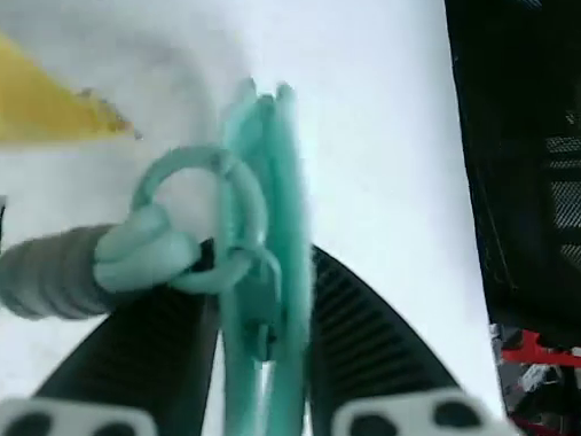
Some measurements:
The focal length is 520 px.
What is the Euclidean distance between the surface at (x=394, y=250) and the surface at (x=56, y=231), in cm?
Approx. 24.5 centimetres.
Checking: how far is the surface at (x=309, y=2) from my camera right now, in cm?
Approx. 36.3 centimetres.
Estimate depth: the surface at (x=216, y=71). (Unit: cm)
Approx. 31.0 centimetres.
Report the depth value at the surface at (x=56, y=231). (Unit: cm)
Approx. 24.8 centimetres.
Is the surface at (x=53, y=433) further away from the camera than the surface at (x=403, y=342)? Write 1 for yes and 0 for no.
0
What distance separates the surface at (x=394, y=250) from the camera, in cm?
Approx. 39.9 centimetres.
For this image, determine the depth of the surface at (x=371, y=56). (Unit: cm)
Approx. 40.1 centimetres.
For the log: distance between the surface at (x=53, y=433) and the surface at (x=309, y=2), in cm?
Approx. 34.4 centimetres.
